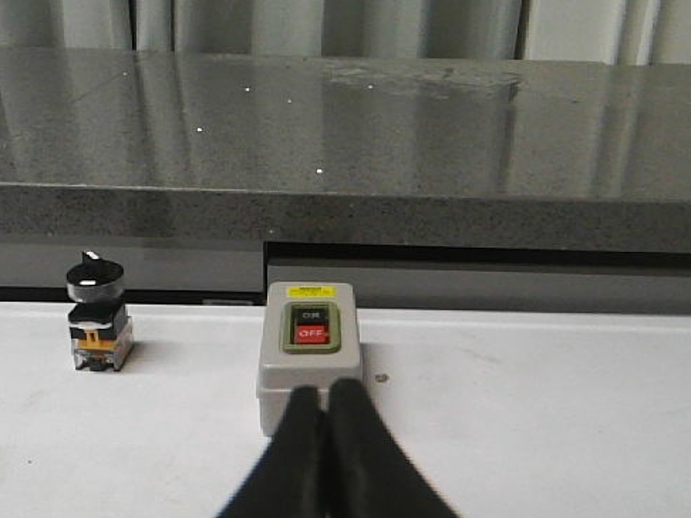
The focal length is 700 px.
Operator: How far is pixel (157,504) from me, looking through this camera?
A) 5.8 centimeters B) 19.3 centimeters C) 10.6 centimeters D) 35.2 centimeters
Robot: D
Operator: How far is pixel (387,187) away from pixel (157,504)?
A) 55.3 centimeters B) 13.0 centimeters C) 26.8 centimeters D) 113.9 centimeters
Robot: C
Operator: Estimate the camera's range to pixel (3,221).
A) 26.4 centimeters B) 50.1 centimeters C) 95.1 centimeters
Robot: B
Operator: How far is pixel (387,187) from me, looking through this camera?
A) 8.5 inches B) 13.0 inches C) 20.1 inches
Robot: C
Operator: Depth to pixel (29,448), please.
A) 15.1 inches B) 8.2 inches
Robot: A
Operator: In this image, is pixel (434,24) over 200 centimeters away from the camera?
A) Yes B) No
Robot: B
